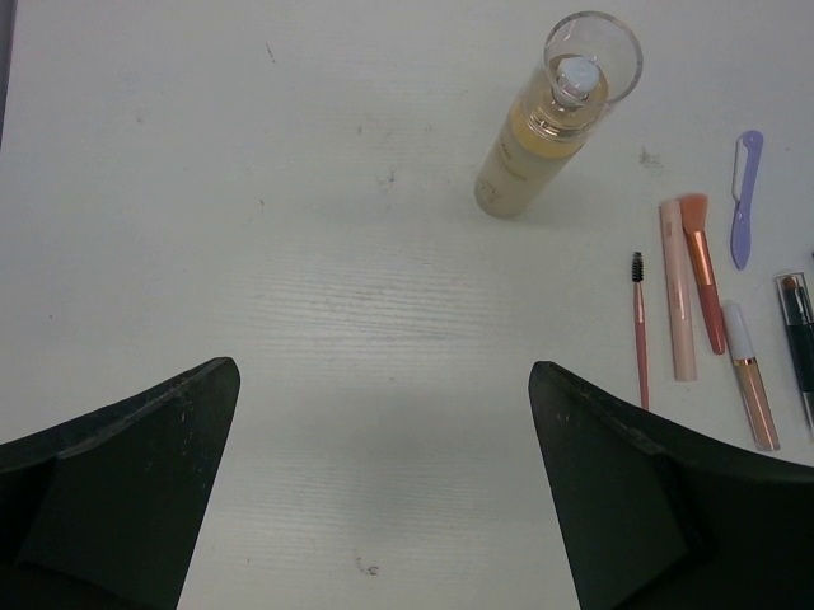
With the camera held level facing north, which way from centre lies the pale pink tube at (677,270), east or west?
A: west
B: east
B
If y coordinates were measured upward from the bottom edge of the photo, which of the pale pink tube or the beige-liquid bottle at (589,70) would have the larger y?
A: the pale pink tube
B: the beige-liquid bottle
B
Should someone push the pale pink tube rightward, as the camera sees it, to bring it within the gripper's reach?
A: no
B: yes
A
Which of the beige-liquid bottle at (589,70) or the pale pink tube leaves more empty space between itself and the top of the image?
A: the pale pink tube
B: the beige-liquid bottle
A
